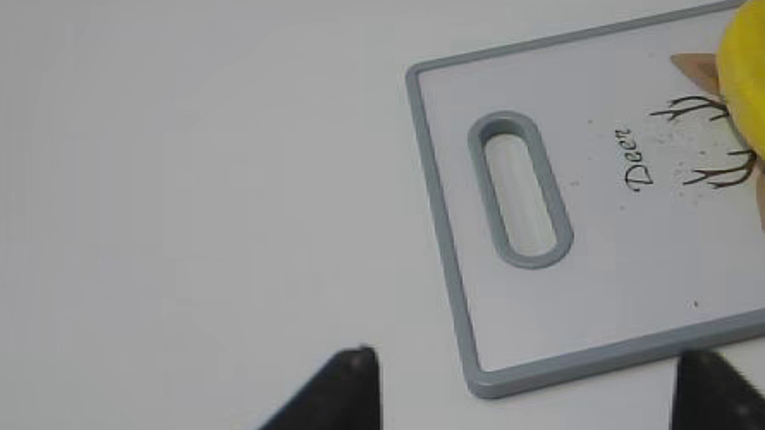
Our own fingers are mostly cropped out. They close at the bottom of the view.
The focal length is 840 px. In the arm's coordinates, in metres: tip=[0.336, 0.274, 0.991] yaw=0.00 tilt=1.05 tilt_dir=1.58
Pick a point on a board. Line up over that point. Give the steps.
Board: at (446, 233)
Going straight down, the gripper lands: below the image
Error right in the image ≈ -0.041 m
Error up in the image ≈ 0.205 m
Image right, in the arm's axes = (cos(yaw), sin(yaw)) = (cos(0.00), sin(0.00)) = (1.000, 0.000)
Image up, in the arm's axes = (-sin(yaw), cos(yaw)) = (0.000, 1.000)
Move = error right × image right + error up × image up = -0.041 × (1.000, 0.000) + 0.205 × (0.000, 1.000) = (-0.041, 0.205) m
Goal = tip + move = (0.336, 0.274) + (-0.041, 0.205) = (0.295, 0.479) m
Distance to move = √((-0.041)² + 0.205²) = 0.209 m
Lined up already (within 0.02 m)? 0.209 ≥ 0.02, so no
